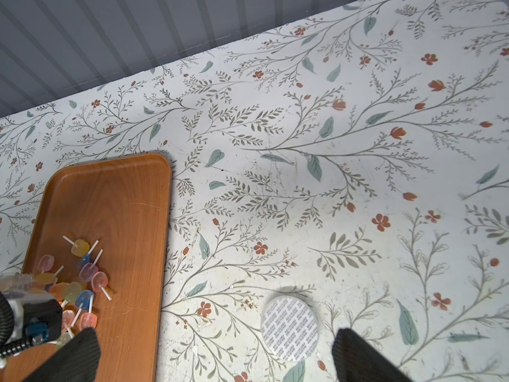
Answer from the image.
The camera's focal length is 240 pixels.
<question>Suppose the patterned lid is slid to the left in the camera's view while the gripper stays still. Relative to the gripper, is the patterned lid moving toward it or away from it?</question>
<answer>toward it</answer>
<question>If I flick the orange tray at <105, 200> sideways toward whichever left-or-right border of the image is closest, does it go right or left?</question>
<answer>left</answer>
